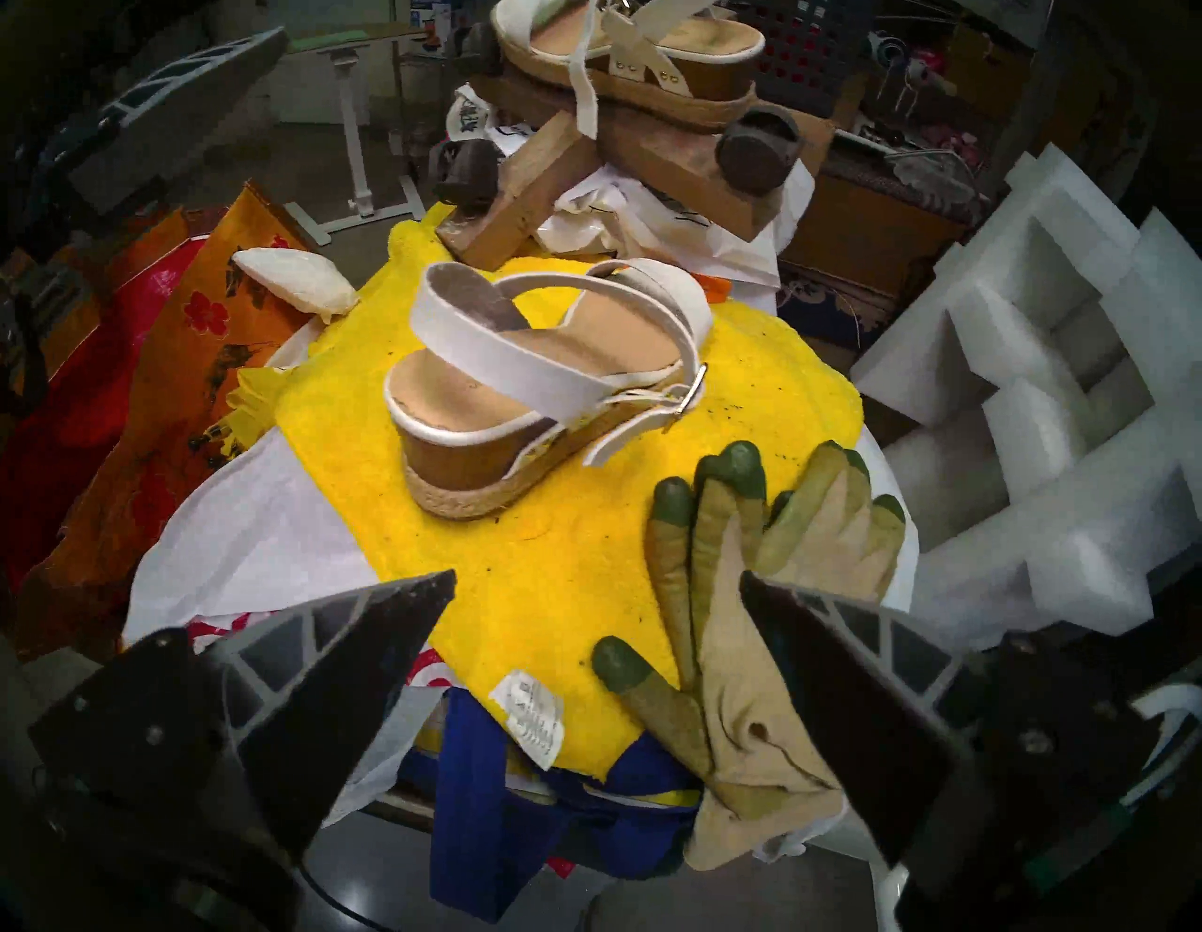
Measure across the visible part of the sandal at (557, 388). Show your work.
Actual span ≈ 12.0 cm
Edge pixels: (383, 391), (703, 386)
Span in pixels = √((703 - 383)² + (391 - 386)²) = 320 px
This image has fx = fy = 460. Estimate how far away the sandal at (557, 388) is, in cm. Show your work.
Depth = focal length × actual span / span in pixels = 460 × 12.0 / 320 = 17.2 cm
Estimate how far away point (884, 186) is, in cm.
132.4
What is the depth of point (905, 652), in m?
0.07
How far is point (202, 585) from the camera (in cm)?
17.9
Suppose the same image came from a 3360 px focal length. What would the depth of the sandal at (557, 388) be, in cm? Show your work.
Depth = focal length × actual span / span in pixels = 3360 × 12.0 / 320 = 126.0 cm
